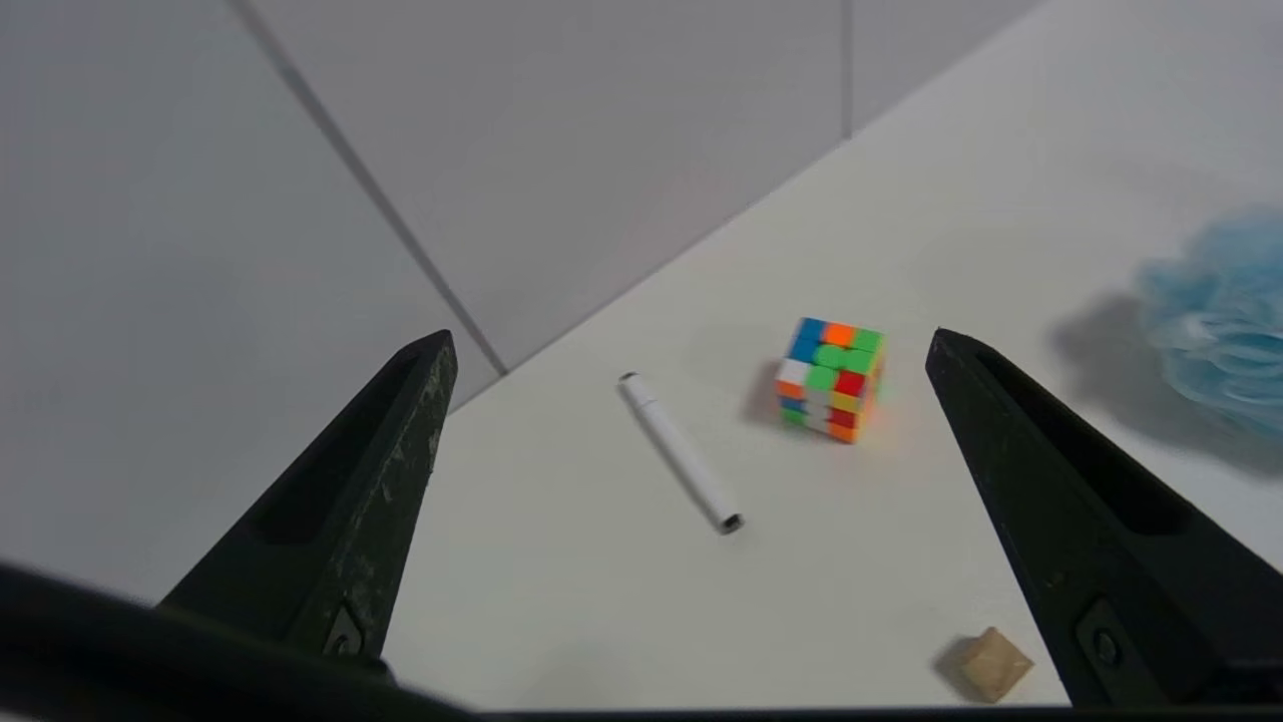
**Question:** From this vantage point, how far off is the white pen?
**Answer:** about 47cm

**Question:** From this vantage point, how far off is the multicoloured puzzle cube?
**Answer:** about 41cm

**Question:** Give your best guess for how wide the multicoloured puzzle cube is.
**Answer:** about 6cm

**Question:** So how far is the white pen at (680, 453) from the multicoloured puzzle cube at (829, 379)?
**Answer:** about 12cm

